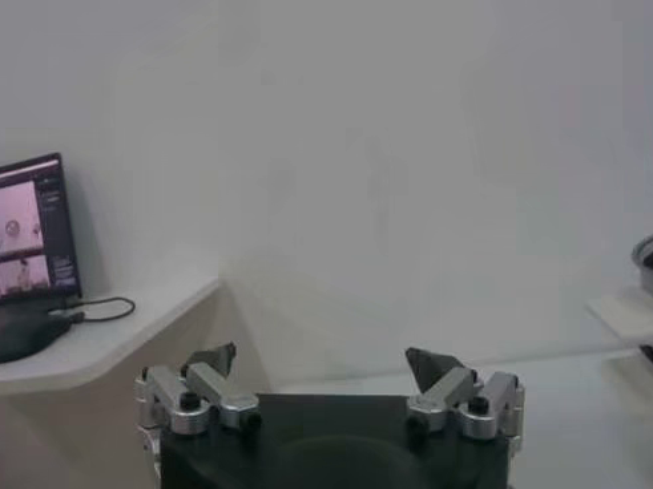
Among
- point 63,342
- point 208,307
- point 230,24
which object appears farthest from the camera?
point 208,307

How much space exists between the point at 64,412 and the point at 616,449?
906 millimetres

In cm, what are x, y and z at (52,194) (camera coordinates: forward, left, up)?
(72.0, 46.8, 8.5)

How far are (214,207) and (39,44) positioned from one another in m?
0.423

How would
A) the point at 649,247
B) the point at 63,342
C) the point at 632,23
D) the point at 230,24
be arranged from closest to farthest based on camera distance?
the point at 649,247 → the point at 63,342 → the point at 632,23 → the point at 230,24

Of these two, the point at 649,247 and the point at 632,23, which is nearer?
the point at 649,247

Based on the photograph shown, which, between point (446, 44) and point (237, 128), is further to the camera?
point (237, 128)

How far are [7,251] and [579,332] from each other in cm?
94.2

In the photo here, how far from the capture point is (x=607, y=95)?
59.4cm

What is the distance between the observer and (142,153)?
72.3 centimetres

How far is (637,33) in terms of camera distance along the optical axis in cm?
57.7

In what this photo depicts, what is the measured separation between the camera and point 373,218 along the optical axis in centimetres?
67.3

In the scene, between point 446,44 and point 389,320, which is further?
point 389,320

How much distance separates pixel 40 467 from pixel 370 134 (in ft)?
3.052

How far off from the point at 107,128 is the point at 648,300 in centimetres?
76.8

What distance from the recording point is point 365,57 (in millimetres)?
640

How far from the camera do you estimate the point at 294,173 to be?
68.3 cm

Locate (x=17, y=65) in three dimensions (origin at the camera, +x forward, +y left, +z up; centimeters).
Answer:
(74.0, 54.5, 31.5)

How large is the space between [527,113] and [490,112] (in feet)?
0.160

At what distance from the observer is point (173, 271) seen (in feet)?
2.442

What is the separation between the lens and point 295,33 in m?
0.652

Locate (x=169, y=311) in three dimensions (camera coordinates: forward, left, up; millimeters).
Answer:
(548, 201, -86)

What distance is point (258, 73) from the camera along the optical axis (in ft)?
2.198
